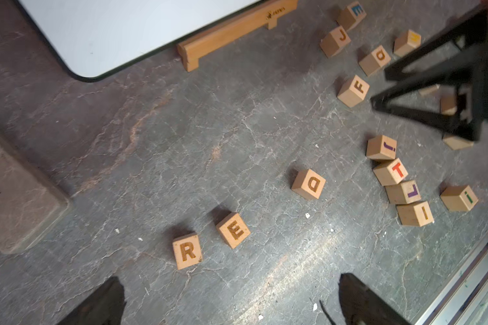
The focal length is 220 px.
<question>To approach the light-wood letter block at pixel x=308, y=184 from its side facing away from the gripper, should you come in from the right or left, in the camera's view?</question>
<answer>right</answer>
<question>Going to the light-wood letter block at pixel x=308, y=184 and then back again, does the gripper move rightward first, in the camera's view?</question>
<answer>yes</answer>
